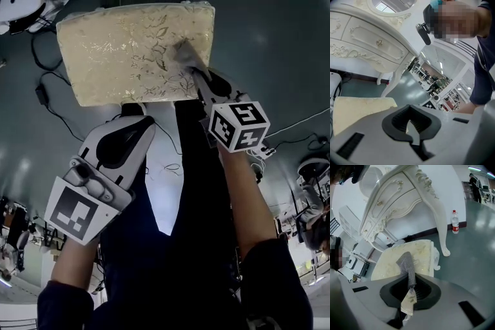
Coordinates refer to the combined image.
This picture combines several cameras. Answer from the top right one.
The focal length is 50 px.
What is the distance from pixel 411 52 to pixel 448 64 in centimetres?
445.1

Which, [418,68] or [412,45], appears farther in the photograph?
[418,68]

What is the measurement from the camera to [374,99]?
21.1 centimetres

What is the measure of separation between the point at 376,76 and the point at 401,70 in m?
0.590

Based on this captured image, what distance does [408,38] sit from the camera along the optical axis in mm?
522

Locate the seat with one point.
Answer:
(358, 108)

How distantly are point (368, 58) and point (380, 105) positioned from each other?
258mm

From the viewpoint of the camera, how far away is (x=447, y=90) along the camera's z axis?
1.885 m

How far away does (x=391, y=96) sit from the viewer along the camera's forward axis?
2.691ft

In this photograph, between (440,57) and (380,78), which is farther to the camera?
(440,57)

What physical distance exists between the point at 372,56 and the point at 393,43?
13.2 centimetres

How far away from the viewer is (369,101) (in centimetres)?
18.0

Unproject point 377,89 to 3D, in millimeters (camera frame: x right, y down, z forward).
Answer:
(-569, 123, 694)

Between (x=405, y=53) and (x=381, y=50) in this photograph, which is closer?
(x=381, y=50)

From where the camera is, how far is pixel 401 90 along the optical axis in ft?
3.808

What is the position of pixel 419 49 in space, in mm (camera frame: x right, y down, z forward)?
(138, -610, 784)

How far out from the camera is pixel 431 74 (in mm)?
5664

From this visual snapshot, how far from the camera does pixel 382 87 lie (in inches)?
31.15
